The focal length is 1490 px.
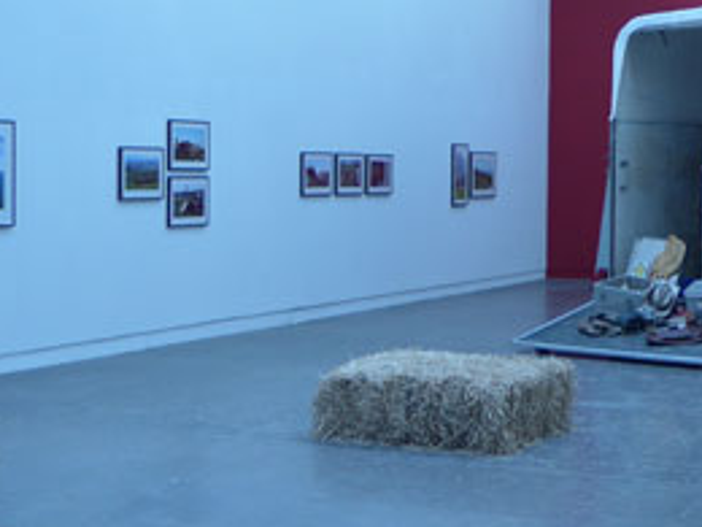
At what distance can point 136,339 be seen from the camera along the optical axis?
1305 centimetres

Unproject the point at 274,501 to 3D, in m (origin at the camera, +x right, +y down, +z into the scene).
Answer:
(-0.37, 1.15, 7.15)

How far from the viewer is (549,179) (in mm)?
22523

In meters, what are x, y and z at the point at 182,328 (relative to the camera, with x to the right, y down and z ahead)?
(-1.57, 0.60, 13.71)

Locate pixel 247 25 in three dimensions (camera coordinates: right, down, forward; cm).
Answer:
(-103, -234, 1462)

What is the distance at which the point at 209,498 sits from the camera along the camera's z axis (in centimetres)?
718

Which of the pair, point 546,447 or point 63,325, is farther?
point 63,325

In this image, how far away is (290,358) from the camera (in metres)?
12.6

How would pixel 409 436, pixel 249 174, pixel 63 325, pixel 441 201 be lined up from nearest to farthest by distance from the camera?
pixel 409 436
pixel 63 325
pixel 249 174
pixel 441 201

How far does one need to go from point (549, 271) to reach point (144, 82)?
10.9 m

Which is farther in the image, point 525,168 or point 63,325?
point 525,168

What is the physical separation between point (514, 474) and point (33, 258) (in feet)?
16.9

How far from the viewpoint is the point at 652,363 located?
495 inches

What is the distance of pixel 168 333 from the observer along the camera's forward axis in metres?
13.5

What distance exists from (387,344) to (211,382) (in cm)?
286

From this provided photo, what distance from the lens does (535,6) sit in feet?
71.8

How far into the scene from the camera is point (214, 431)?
904 cm

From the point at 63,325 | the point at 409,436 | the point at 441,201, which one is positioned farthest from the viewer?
the point at 441,201

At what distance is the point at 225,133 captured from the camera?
1432 cm

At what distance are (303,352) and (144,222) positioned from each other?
182cm

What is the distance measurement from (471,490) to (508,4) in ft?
47.1

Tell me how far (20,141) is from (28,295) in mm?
1226

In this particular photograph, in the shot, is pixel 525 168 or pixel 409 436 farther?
pixel 525 168
